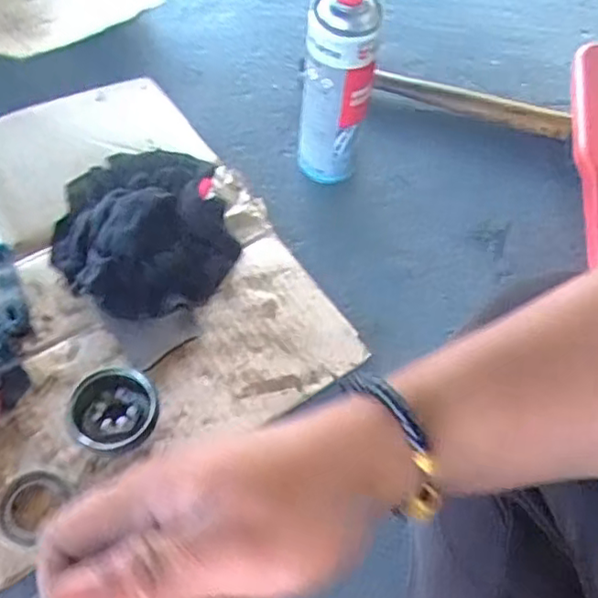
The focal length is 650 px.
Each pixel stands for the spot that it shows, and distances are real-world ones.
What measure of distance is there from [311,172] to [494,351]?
0.47m

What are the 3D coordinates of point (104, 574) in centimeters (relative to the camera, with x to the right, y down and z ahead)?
(-6.0, 8.5, 20.0)

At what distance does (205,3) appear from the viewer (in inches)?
33.03

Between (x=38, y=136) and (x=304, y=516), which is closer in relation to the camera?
(x=304, y=516)

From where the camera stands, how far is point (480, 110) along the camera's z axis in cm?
74.8

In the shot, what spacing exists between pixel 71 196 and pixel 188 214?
0.12 metres

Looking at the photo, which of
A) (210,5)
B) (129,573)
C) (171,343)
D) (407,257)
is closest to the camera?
(129,573)

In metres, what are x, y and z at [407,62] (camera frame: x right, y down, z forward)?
(0.130, -0.284, 0.777)

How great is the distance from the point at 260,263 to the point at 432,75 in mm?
334

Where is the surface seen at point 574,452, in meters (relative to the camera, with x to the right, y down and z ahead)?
(0.116, 0.065, 0.271)

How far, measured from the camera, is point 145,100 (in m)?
0.74

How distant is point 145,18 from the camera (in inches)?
30.58

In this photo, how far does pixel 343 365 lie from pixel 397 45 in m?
0.43

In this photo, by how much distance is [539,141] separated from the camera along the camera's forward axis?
738 mm

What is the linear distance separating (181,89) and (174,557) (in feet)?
2.19

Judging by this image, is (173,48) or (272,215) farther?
(173,48)

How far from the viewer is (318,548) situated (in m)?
0.21

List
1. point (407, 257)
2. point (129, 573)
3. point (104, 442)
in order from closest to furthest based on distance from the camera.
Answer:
point (129, 573)
point (104, 442)
point (407, 257)

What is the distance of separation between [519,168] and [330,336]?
304 millimetres

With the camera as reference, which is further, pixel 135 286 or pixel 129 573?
pixel 135 286

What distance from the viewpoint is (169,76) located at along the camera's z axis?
773mm

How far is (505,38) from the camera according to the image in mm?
825

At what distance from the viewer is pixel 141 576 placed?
0.651 feet
